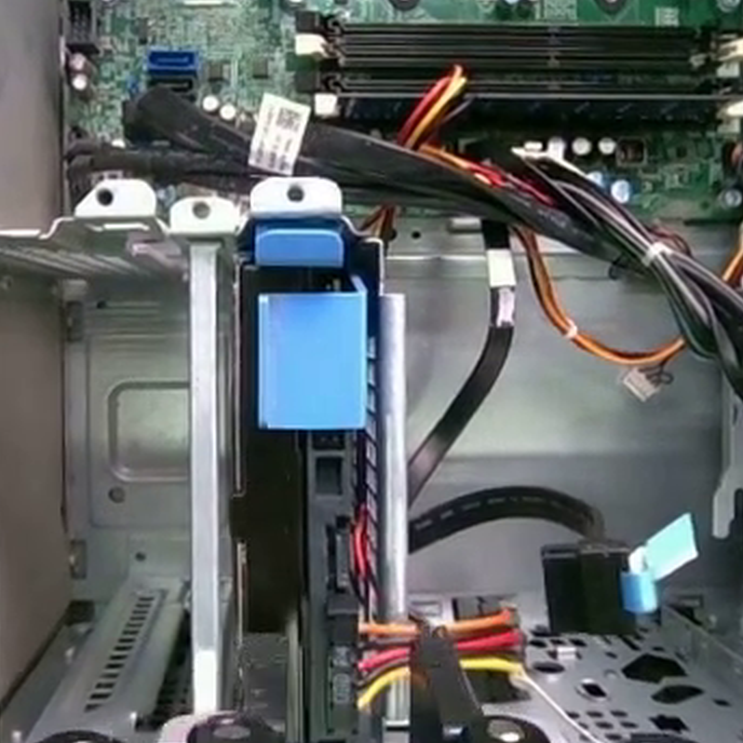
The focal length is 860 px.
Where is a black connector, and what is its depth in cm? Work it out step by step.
Location: (584, 573)
Opposite edges: (547, 593), (618, 587)
Apparent size = sqrt((618 - 547)^2 + (593 - 587)^2) = 71 px
Actual size: about 1.1 cm
Depth = focal length * actual size / apparent size = 860 * 1.1 / 71 = 13.3 cm
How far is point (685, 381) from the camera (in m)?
0.324
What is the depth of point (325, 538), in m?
0.169
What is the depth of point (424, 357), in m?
0.322
